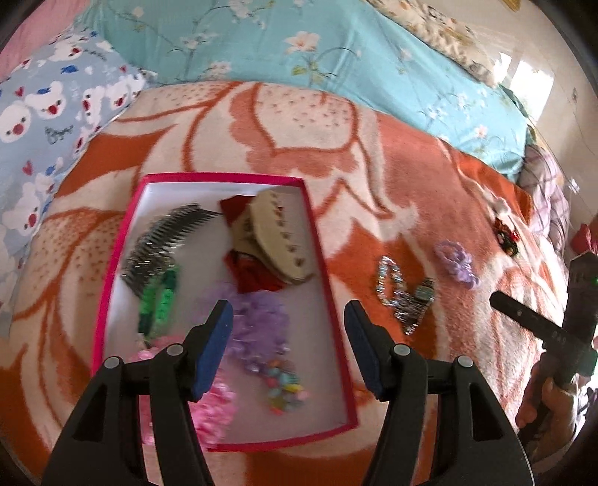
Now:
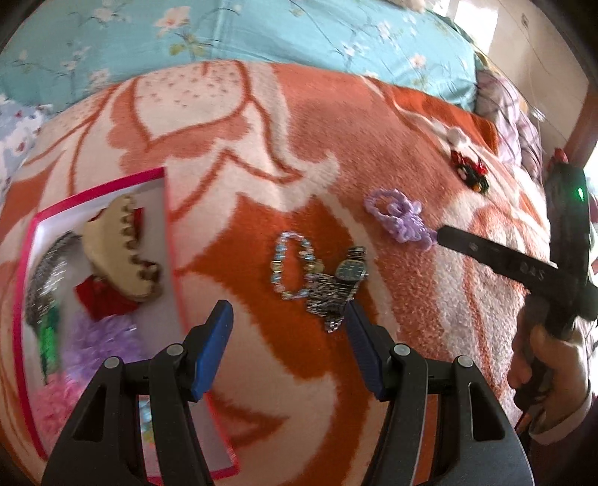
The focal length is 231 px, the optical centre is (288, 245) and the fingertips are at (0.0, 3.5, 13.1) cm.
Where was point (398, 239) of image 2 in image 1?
[456, 279]
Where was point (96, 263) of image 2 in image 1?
[259, 243]
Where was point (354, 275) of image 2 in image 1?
[426, 297]
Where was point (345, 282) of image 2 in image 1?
[420, 300]
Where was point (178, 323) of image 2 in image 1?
[321, 307]
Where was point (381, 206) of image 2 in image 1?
[447, 252]
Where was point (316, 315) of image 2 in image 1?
[399, 320]
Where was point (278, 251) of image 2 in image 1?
[381, 269]
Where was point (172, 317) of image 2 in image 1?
[314, 301]
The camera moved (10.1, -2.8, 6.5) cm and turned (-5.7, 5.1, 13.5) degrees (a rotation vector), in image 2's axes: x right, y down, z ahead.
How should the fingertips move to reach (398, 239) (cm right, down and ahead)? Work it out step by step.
In image 1: (456, 279)
Lens distortion: too large to triangulate
Depth by eye ≈ 22.3 cm
Right of the camera ≈ 11.6 cm
Down from the camera ≈ -0.6 cm
From the fingertips = (right, down, depth) − fingertips = (11.6, -0.6, 22.3) − (0.0, 3.5, 13.1) = (11.6, -4.1, 9.2) cm
If I closed now, would that point be between the fingertips? no
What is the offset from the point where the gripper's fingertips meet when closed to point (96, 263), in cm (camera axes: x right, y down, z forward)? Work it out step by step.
In image 1: (259, 243)
Lens distortion: too large to triangulate
Depth by eye ≈ 13.1 cm
Right of the camera ≈ -14.8 cm
Down from the camera ≈ 1.4 cm
From the fingertips = (right, down, depth) − fingertips = (-14.8, 1.4, 13.1) − (0.0, 3.5, 13.1) = (-14.8, -2.1, 0.0) cm
If I closed now, would that point be between the fingertips? no
